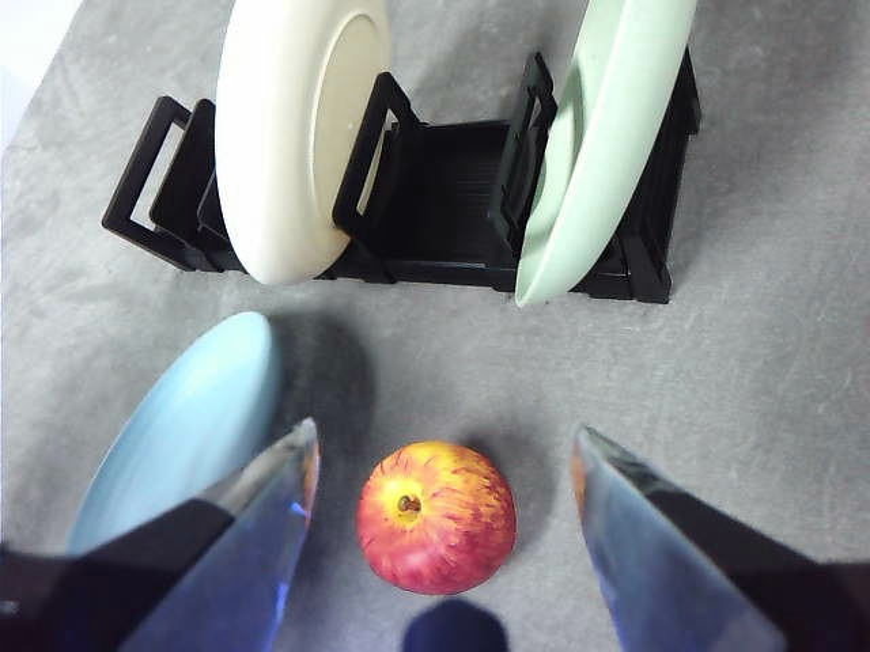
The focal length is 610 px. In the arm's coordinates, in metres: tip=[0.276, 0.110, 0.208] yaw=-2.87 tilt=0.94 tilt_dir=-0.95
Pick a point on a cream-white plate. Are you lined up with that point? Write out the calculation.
Cream-white plate: at (292, 128)
Going straight down, the gripper lands at: (618, 558)
Gap right in the picture: about -0.096 m
Gap up in the picture: about 0.172 m
Picture right, in the arm's axes = (cos(yaw), sin(yaw)) = (cos(-2.87), sin(-2.87)) = (-0.963, -0.268)
Picture up, in the arm's axes = (-sin(yaw), cos(yaw)) = (0.268, -0.963)
Move = gap right * picture right + gap up * picture up = -0.096 * (-0.963, -0.268) + 0.172 * (0.268, -0.963) = (0.139, -0.140) m
Goal = tip + move = (0.276, 0.110) + (0.139, -0.140) = (0.415, -0.030) m
Distance to move = sqrt(0.139^2 + (-0.140)^2) = 0.197 m
Lined up (within 0.02 m)? 0.197 >= 0.02, so no
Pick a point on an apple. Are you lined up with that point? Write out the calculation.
Apple: at (435, 518)
Going straight down, the gripper lands at: (618, 558)
Gap right in the picture: about -0.065 m
Gap up in the picture: about 0.012 m
Picture right, in the arm's axes = (cos(yaw), sin(yaw)) = (cos(-2.87), sin(-2.87)) = (-0.963, -0.268)
Picture up, in the arm's axes = (-sin(yaw), cos(yaw)) = (0.268, -0.963)
Move = gap right * picture right + gap up * picture up = -0.065 * (-0.963, -0.268) + 0.012 * (0.268, -0.963) = (0.066, 0.006) m
Goal = tip + move = (0.276, 0.110) + (0.066, 0.006) = (0.342, 0.116) m
Distance to move = sqrt(0.066^2 + 0.006^2) = 0.066 m
Lined up (within 0.02 m)? 0.066 >= 0.02, so no
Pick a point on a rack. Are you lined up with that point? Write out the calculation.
Rack: at (435, 192)
Going straight down, the gripper lands at: (618, 558)
Gap right in the picture: about -0.090 m
Gap up in the picture: about 0.238 m
Picture right, in the arm's axes = (cos(yaw), sin(yaw)) = (cos(-2.87), sin(-2.87)) = (-0.963, -0.268)
Picture up, in the arm's axes = (-sin(yaw), cos(yaw)) = (0.268, -0.963)
Move = gap right * picture right + gap up * picture up = -0.090 * (-0.963, -0.268) + 0.238 * (0.268, -0.963) = (0.150, -0.205) m
Goal = tip + move = (0.276, 0.110) + (0.150, -0.205) = (0.426, -0.095) m
Distance to move = sqrt(0.150^2 + (-0.205)^2) = 0.254 m
Lined up (within 0.02 m)? 0.254 >= 0.02, so no
